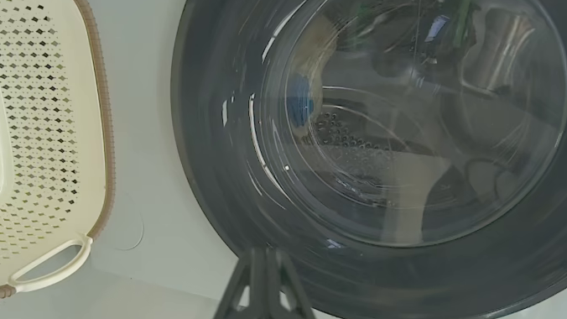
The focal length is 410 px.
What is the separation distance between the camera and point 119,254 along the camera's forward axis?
544 millimetres

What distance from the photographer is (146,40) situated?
1.492 feet

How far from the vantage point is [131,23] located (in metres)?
0.451

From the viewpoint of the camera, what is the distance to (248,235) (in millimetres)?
477

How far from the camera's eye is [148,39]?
454 mm

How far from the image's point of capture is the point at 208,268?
52.4cm

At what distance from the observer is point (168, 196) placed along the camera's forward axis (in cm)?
50.6

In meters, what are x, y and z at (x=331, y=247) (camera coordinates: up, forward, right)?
(-0.109, 0.498, 0.059)

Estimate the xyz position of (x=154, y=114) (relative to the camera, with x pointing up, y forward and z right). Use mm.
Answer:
(51, 478, -151)

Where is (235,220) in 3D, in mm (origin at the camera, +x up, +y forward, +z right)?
(-73, 475, -57)

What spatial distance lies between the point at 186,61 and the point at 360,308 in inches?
12.97

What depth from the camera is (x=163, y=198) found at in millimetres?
508

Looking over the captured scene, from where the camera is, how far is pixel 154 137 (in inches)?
19.20

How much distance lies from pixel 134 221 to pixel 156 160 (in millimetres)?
94
